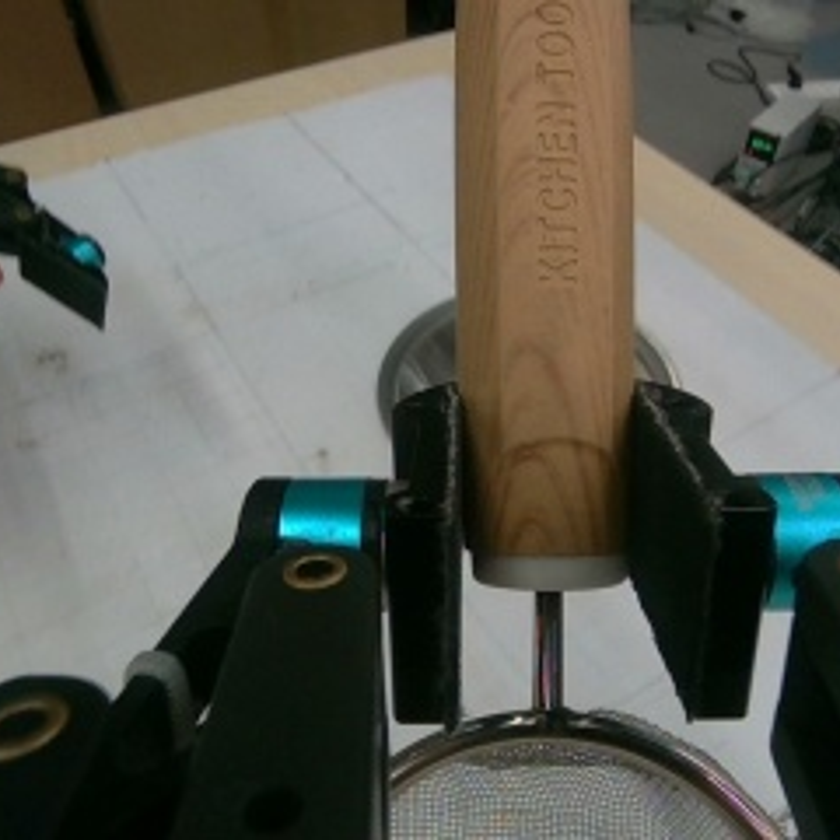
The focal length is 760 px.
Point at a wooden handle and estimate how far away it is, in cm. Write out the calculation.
Position in the image: (544, 215)
Opposite edges: (460, 295), (631, 295)
Span in pixels = 631 - 460 = 171 px
Actual span ~ 2.2 cm
Depth = focal length * actual span / span in pixels = 760 * 2.2 / 171 = 9.8 cm
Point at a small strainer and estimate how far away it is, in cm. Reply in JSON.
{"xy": [551, 771], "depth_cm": 8.5}
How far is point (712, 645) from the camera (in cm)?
7.6
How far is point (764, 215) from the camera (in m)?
1.547
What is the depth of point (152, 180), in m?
0.497
